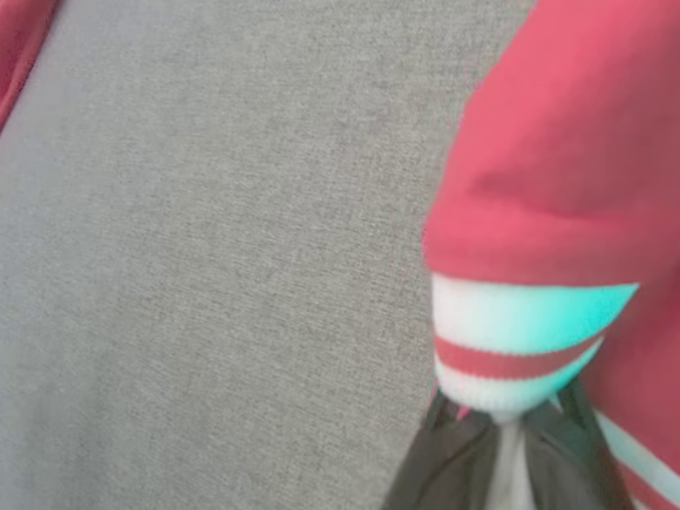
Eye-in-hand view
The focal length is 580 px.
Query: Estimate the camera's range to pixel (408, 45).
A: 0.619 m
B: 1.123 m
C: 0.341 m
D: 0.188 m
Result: D
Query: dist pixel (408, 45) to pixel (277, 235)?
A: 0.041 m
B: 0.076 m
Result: B
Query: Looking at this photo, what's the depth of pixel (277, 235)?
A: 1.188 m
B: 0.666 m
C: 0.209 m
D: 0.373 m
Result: C
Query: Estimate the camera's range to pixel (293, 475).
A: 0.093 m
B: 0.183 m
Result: B
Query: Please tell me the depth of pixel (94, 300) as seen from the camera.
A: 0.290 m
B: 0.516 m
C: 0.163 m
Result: A
